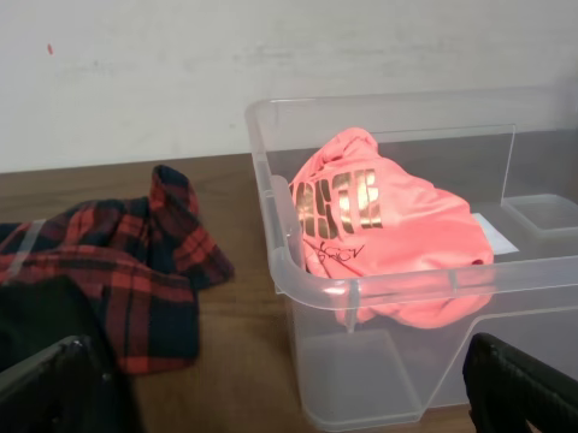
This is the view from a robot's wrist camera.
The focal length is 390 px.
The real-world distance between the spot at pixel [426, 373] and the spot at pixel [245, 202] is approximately thirty-two centimetres.
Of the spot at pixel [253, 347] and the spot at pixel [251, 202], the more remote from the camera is the spot at pixel [251, 202].
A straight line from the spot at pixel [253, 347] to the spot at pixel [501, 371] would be twenty-five centimetres long.
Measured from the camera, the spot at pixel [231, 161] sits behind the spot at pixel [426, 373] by thirty-seven centimetres.
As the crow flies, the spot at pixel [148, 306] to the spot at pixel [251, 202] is twenty-three centimetres.
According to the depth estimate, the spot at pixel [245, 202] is forty-nine centimetres from the camera.
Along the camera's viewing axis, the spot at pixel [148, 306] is twenty-nine centimetres out.
